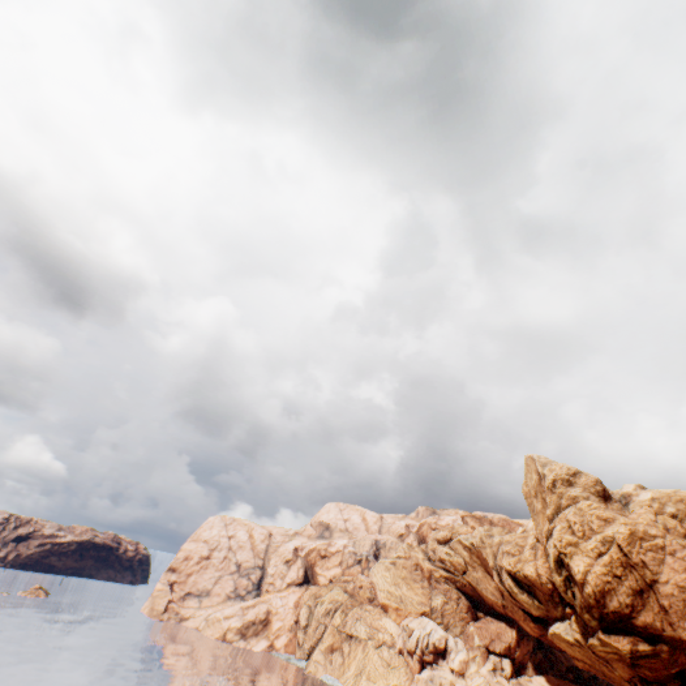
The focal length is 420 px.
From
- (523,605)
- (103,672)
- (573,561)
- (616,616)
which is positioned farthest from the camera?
(523,605)

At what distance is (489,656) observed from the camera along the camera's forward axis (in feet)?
253

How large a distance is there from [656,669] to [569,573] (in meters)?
13.1

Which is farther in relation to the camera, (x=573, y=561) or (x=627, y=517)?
(x=627, y=517)

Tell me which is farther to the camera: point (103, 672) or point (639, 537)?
point (103, 672)

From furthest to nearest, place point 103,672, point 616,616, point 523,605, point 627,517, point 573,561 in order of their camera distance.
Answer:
point 523,605, point 103,672, point 627,517, point 573,561, point 616,616

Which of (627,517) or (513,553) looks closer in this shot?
(627,517)

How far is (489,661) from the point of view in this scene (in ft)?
249

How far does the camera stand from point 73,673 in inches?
2504

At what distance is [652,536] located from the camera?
51438 millimetres

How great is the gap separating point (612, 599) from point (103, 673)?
73.8m

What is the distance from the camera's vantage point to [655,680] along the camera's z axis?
5226cm

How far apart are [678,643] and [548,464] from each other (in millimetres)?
27992

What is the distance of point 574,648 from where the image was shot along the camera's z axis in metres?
67.9

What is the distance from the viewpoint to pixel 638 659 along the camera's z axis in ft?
159

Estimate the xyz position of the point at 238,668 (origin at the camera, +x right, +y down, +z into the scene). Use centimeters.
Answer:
(-1969, 6282, 8130)

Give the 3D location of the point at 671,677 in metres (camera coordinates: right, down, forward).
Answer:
(42.79, 43.79, 51.71)

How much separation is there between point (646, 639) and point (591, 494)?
19.3 m

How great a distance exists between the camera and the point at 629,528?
51802mm

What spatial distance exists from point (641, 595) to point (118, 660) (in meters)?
81.3

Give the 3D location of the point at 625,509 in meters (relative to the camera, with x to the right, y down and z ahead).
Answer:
(45.18, 26.88, 63.81)

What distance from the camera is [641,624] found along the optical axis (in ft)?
158

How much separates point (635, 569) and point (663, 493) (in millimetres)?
18563
